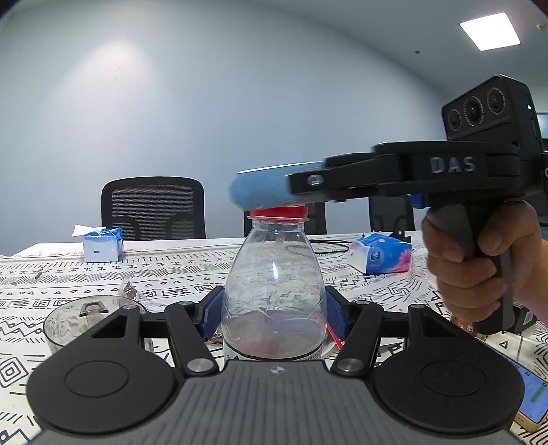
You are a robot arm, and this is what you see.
So is the patterned tablecloth located at <178, 273> further from the camera than 0.7 m, would you say?
A. No
B. Yes
A
Can you see whether the spot at pixel <478, 310> or the spot at pixel <226, 96> is farther from the camera?
A. the spot at pixel <478, 310>
B. the spot at pixel <226, 96>
B
What depth would a depth sensor at the camera report for the spot at pixel <181, 80>?
A. 2.7 m
B. 1.5 m
C. 0.8 m
B
